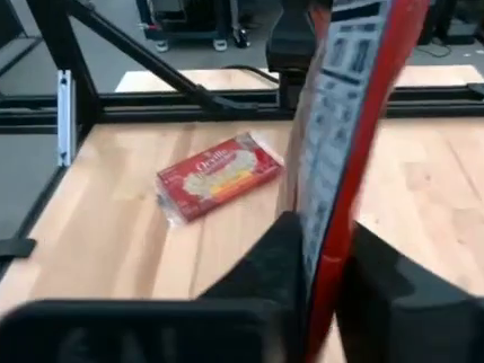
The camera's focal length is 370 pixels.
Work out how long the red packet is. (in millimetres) Approximately 179 mm.
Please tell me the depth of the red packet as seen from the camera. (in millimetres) Approximately 515 mm.
